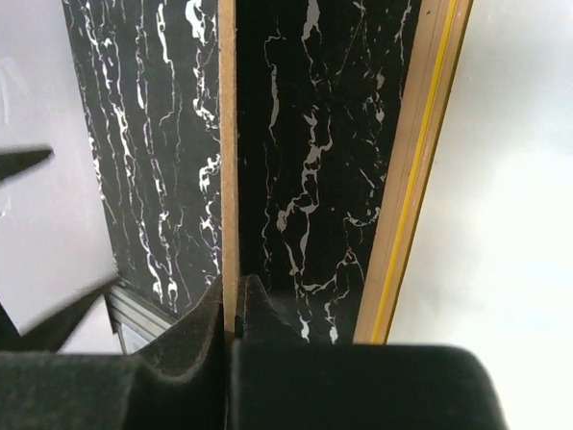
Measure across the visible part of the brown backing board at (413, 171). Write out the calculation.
True span ~ 2.4 cm
Endpoints: (389, 165), (428, 175)
Apparent span = sqrt((428 - 389)**2 + (175 - 165)**2) = 40 px
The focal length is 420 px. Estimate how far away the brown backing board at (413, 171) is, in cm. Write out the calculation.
Distance = focal length * true span / apparent span = 420 * 2.4 / 40 = 25.2 cm
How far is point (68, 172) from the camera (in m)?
0.613
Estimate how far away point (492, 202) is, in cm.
24.4
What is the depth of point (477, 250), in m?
0.258
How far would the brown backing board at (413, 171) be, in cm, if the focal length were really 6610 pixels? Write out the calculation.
Distance = focal length * true span / apparent span = 6610 * 2.4 / 40 = 396.6 cm
